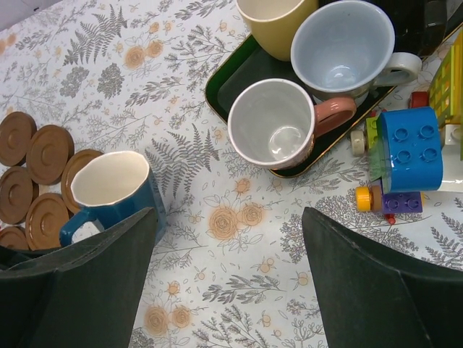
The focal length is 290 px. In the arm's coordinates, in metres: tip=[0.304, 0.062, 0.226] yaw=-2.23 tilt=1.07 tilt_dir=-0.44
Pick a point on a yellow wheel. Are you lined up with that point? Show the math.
Yellow wheel: pixel (362, 192)
Spot straight below the gripper: (297, 218)
Offset right in the picture ≈ 0.074 m
Offset up in the picture ≈ 0.026 m
Picture right, in the arm's axes = (cos(yaw), sin(yaw)) = (cos(-2.23), sin(-2.23)) = (-0.612, -0.790)
Picture up, in the arm's axes = (-sin(yaw), cos(yaw)) = (0.790, -0.612)
Move = offset right × picture right + offset up × picture up = 0.074 × (-0.612, -0.790) + 0.026 × (0.790, -0.612) = (-0.025, -0.074) m
Target = tip + move = (0.304, 0.062) + (-0.025, -0.074) = (0.279, -0.012) m
Distance to move = √((-0.025)² + (-0.074)²) = 0.078 m
Lined up (within 0.02 m)? 0.078 ≥ 0.02, so no
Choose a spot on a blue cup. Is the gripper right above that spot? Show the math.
Blue cup: pixel (116, 185)
Spot straight below the gripper: (297, 218)
Offset right in the picture ≈ -0.190 m
Offset up in the picture ≈ 0.038 m
Picture right, in the arm's axes = (cos(yaw), sin(yaw)) = (cos(-2.23), sin(-2.23)) = (-0.612, -0.790)
Picture up, in the arm's axes = (-sin(yaw), cos(yaw)) = (0.790, -0.612)
Move = offset right × picture right + offset up × picture up = -0.190 × (-0.612, -0.790) + 0.038 × (0.790, -0.612) = (0.146, 0.127) m
Target = tip + move = (0.304, 0.062) + (0.146, 0.127) = (0.450, 0.189) m
Distance to move = √(0.146² + 0.127²) = 0.194 m
Lined up (within 0.02 m)? 0.194 ≥ 0.02, so no
